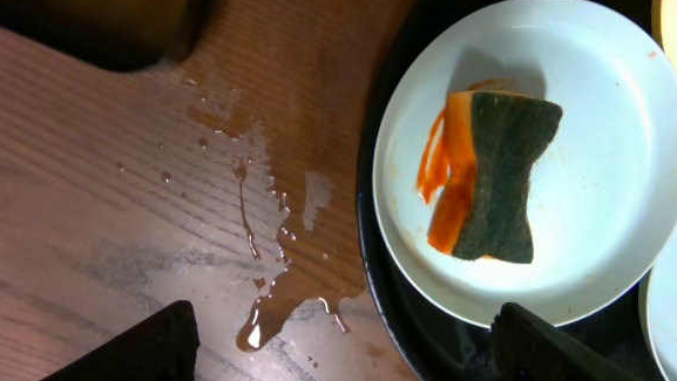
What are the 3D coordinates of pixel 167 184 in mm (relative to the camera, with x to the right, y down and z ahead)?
(-96, -3, 214)

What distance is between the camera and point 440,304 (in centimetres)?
21.1

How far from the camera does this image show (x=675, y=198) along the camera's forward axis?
0.214 meters

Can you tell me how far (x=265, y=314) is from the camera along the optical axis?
0.755 ft

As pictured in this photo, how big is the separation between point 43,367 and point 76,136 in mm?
139

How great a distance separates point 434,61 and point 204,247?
0.544ft

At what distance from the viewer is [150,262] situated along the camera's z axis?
8.69 inches

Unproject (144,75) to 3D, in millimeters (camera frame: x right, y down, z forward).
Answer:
(-104, -62, 205)

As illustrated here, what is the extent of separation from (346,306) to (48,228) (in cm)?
17.5

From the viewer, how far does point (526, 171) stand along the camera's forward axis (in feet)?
0.616

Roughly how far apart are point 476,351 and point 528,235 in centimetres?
9.2

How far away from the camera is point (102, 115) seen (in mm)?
207

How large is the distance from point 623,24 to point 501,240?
0.133m

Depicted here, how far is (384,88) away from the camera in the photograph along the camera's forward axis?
198mm

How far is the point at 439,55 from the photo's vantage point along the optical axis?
20.3 centimetres

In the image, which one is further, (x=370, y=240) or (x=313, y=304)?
(x=313, y=304)

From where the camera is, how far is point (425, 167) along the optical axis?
0.717 feet

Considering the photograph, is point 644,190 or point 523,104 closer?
point 523,104

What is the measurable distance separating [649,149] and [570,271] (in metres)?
0.086

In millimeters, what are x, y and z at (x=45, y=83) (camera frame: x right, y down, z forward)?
(-155, -57, 203)
